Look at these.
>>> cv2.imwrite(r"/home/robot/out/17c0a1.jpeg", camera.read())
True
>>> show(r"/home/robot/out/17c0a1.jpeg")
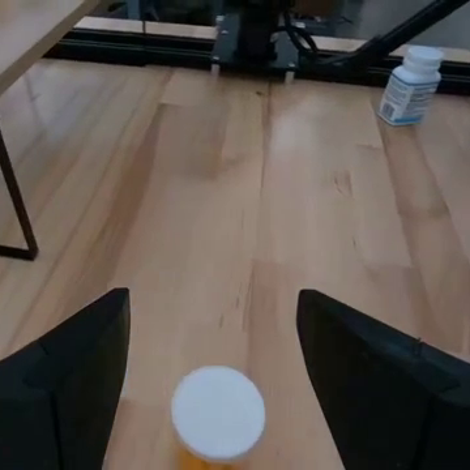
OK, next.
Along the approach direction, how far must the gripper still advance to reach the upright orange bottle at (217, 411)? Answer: 0.064 m
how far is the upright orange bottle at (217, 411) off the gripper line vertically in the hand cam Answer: 0.090 m down
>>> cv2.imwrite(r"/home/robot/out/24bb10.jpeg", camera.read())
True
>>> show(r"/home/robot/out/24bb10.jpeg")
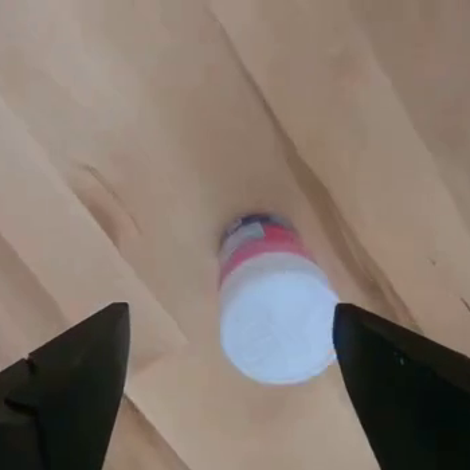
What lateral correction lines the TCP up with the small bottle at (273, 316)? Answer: 0.012 m right
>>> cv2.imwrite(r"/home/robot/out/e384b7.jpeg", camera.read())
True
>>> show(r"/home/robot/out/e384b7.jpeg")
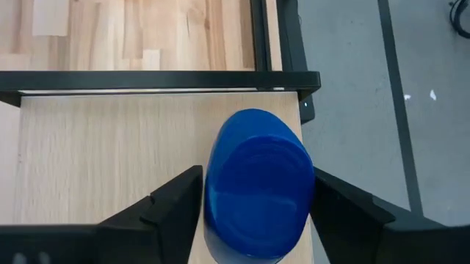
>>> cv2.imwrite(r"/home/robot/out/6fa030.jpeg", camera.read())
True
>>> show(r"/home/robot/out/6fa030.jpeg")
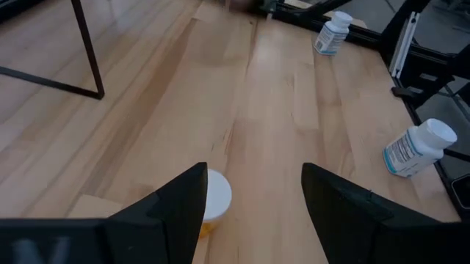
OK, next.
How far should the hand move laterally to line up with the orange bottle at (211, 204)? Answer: 0.030 m left
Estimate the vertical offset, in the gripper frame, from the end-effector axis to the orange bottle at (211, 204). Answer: 0.063 m down
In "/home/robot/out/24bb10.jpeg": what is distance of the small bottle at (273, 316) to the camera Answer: 0.129 m
